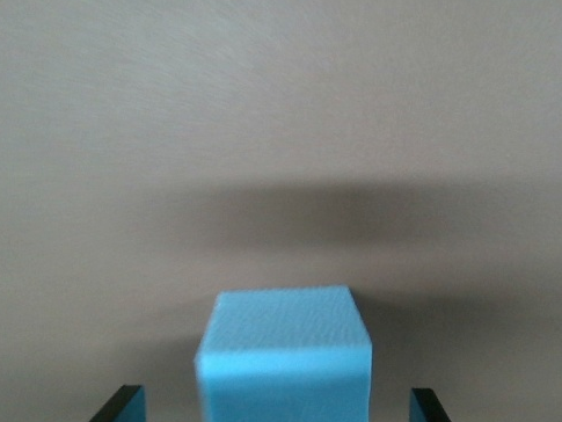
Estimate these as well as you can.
Prompt: From the camera's point of view, which is nearer: the blue block near (284, 402) or pixel (109, 238)?
Response: the blue block near (284, 402)

Prompt: How far away does pixel (321, 297) sit from the point where this was shot? Roughly is fine.
Response: 19 centimetres

Prompt: In three-dimensional space, how far apart are pixel (218, 115) and the blue block near (284, 402)? Roughly is fine.
Response: 11 centimetres

